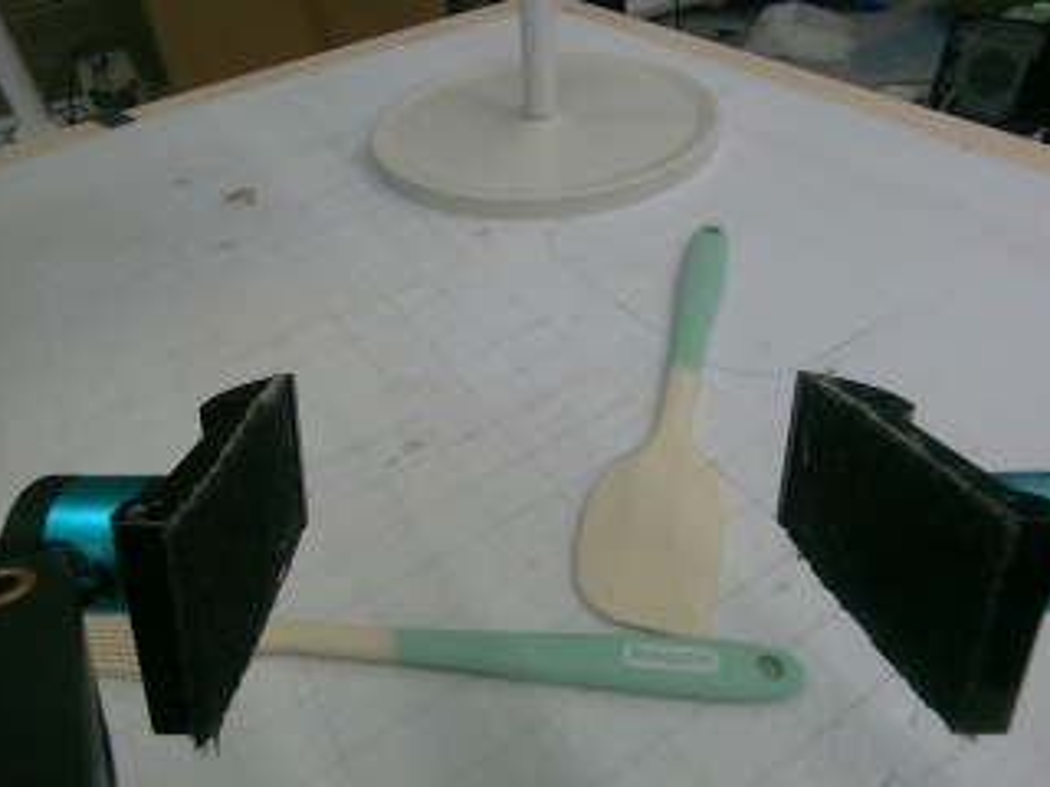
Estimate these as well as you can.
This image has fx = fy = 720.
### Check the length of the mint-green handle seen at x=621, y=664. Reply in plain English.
The longest side of the mint-green handle seen at x=621, y=664 is approximately 10.5 cm.

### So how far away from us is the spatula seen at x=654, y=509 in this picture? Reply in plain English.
From where the picture was taken, the spatula seen at x=654, y=509 is about 22.2 cm away.

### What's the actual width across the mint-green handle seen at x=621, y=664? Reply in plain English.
In reality, the mint-green handle seen at x=621, y=664 is 1.3 cm wide.

